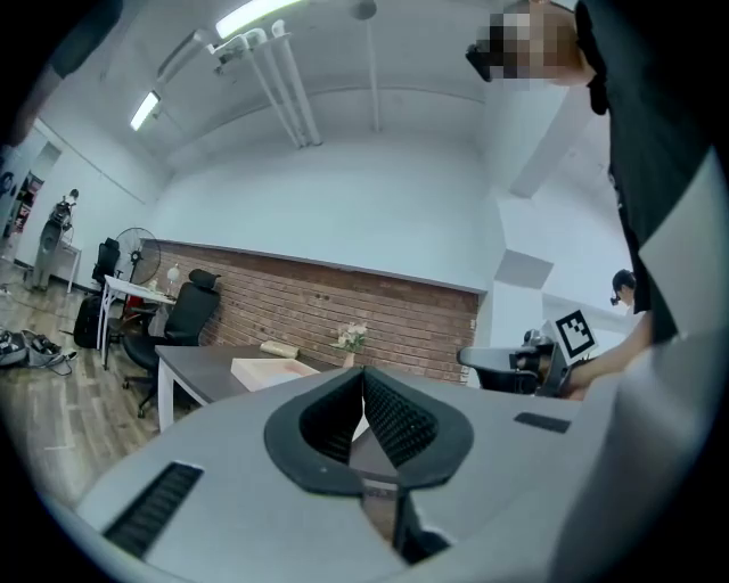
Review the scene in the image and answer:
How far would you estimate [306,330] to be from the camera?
46.54 inches

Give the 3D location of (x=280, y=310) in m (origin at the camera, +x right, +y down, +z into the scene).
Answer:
(-0.644, 0.167, 1.242)

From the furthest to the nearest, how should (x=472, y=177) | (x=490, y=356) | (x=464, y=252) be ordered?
(x=472, y=177), (x=464, y=252), (x=490, y=356)

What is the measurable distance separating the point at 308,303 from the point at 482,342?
4.023ft

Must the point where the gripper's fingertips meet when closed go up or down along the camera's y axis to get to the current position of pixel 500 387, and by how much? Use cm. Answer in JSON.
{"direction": "down", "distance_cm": 9.2}

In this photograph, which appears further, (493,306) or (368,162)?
(368,162)

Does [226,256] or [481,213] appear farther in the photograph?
[226,256]

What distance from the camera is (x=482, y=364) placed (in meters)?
0.18

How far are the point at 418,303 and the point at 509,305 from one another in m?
0.60

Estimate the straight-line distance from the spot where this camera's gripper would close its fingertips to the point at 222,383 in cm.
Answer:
65.6

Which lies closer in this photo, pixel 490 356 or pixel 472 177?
pixel 490 356

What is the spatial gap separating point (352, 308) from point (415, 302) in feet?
1.44

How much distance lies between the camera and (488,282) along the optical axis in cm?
99.5

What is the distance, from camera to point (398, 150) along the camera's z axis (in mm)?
1388

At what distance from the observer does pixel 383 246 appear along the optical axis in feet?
3.74

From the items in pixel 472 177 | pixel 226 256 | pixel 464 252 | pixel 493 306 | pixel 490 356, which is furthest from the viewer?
pixel 226 256

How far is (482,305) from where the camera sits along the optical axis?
3.413 ft

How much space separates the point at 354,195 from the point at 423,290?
3.017ft

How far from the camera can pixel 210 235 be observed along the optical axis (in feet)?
4.55

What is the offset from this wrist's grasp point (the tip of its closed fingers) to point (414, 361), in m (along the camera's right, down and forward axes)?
(0.320, 0.428, 0.948)

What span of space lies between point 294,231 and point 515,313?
5.436ft

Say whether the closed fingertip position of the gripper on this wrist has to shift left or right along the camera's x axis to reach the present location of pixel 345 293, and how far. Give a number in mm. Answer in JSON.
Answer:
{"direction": "left", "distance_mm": 142}

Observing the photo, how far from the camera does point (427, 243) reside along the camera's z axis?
3.654 feet

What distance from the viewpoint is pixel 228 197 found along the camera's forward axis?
150.0 centimetres

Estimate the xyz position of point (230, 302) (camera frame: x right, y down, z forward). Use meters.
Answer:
(-1.196, 0.123, 1.308)

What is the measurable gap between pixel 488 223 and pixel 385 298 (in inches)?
36.95

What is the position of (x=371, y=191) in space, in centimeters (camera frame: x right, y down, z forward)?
(6.1, -78.1, 127.3)
